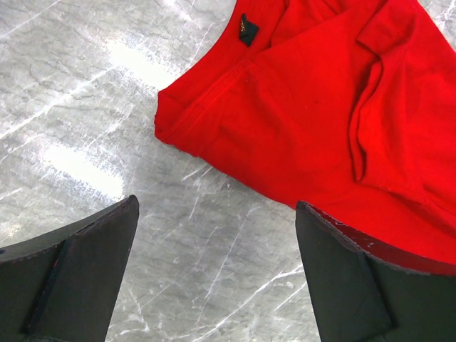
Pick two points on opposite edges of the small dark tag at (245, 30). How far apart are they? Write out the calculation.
Actual span: about 1.5 cm
Edges: (239, 37), (252, 23)
Span in pixels = sqrt((252 - 239)^2 + (37 - 23)^2) = 19 px
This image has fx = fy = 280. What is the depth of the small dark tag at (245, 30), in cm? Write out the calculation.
Distance = focal length * actual span / span in pixels = 280 * 1.5 / 19 = 22.1 cm
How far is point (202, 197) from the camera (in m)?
0.24
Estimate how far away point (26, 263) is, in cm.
6.8
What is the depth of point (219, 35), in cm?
21.4
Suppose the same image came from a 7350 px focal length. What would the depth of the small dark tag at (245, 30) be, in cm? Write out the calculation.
Distance = focal length * actual span / span in pixels = 7350 * 1.5 / 19 = 580.3 cm
